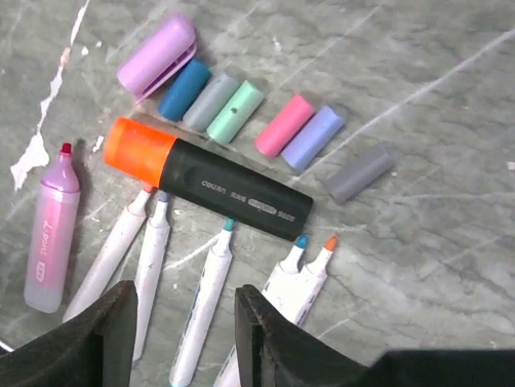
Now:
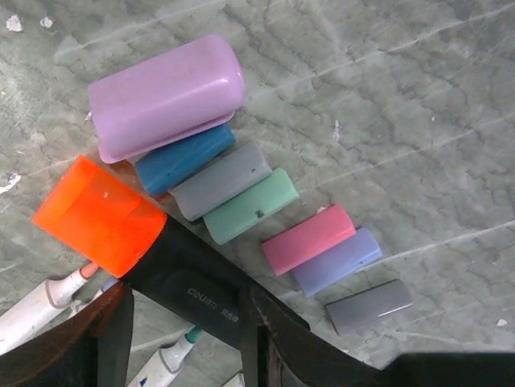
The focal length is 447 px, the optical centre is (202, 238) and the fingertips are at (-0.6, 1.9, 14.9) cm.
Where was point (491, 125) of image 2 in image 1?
out of view
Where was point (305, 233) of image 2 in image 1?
[277, 121]
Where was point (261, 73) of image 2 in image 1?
[215, 26]
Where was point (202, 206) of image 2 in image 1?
[203, 122]
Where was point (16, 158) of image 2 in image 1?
[99, 126]
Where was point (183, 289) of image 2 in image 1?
[199, 184]
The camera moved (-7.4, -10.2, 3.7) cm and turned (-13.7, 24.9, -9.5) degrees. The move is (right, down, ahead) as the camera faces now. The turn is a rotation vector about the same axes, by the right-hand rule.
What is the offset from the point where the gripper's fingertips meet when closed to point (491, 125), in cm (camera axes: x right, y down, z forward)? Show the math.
Match in image 1: out of view, so can't triangulate
Depth by eye ≈ 14.2 cm
Right of the camera = (x - centre x) * depth / focal length = (491 - 202) * 14.2 / 447 = 9.2 cm
Down from the camera = (y - centre y) * depth / focal length = (125 - 238) * 14.2 / 447 = -3.6 cm
From the fingertips = (right, down, depth) - fingertips = (9.2, -3.6, 14.2) - (-0.6, 1.9, 14.9) = (9.8, -5.5, -0.7) cm
Between the fingers? no
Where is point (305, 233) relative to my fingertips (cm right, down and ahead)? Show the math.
Match in image 1: (277, 121)
Lens distortion: small
With the camera's turn undone = (277, 121) rotated by (13.7, -24.9, 9.5) degrees = (107, -8)
Disparity in y = -8 - 233 = -241 px
Pixels from centre = -8 - 238 = -246 px
Depth = (focal length * move down - pixels from centre * move ahead) / disparity = (447 * (-10.2) - (-246) * 3.7) / (-241) = (-4559.4 - (-910.2)) / (-241) = -3649.2 / (-241) = 15.1 cm
Right of the camera = (x - centre x) * depth / focal length = (305 - 202) * 15.1 / 447 = 3.5 cm
Down from the camera = (y - centre y) * depth / focal length = (233 - 238) * 15.1 / 447 = -0.2 cm
From the fingertips = (right, down, depth) - fingertips = (3.5, -0.2, 15.1) - (-0.6, 1.9, 14.9) = (4.1, -2.1, 0.2) cm
Between the fingers? no
